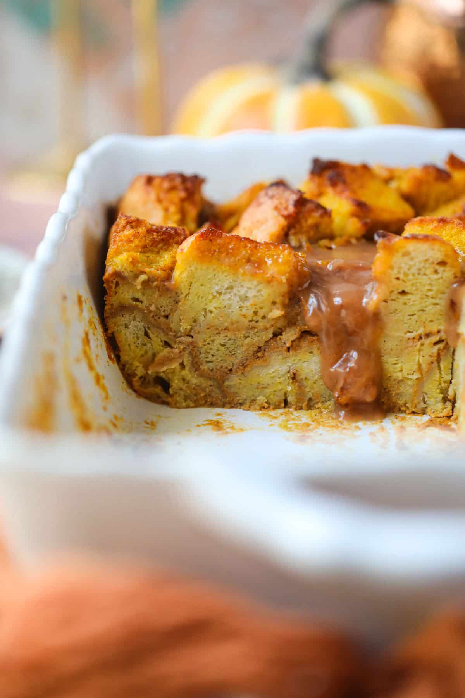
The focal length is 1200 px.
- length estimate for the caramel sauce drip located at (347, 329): 0.045 m
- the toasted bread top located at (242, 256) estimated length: 0.034 m
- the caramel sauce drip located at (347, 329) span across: 0.018 m
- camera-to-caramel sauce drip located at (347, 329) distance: 0.317 m
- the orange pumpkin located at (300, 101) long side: 0.112 m
